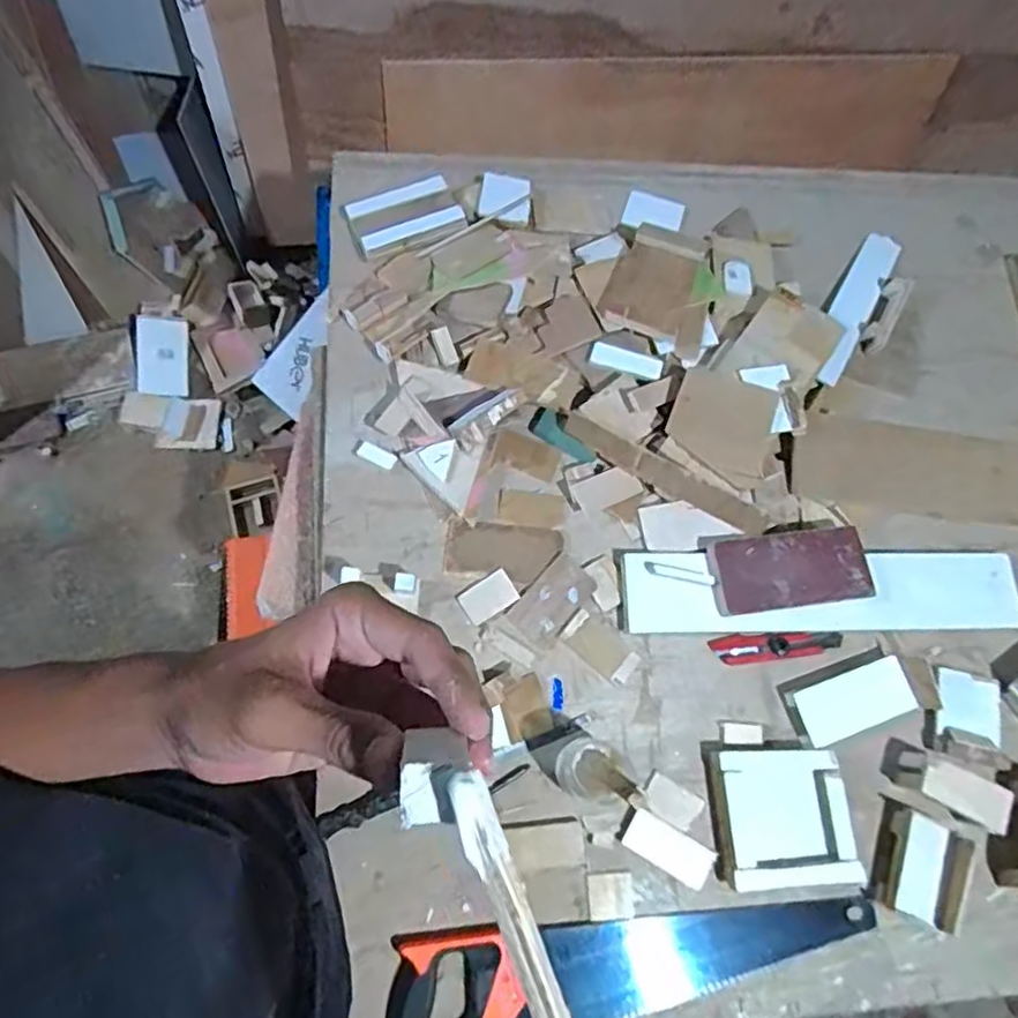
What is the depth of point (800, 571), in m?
0.82
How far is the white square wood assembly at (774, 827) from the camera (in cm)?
75.7
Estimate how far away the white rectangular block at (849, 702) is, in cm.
80.8
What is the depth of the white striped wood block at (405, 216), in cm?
94.6
